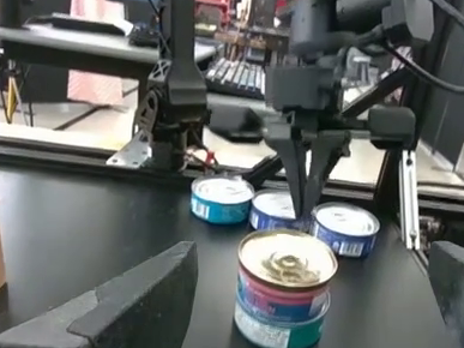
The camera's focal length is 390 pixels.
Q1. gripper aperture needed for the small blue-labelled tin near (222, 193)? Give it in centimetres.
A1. 7.9

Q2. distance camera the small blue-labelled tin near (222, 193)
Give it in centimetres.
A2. 52.7

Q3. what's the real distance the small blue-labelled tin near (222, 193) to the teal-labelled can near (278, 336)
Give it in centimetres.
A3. 24.9

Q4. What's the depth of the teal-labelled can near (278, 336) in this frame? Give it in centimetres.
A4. 32.1

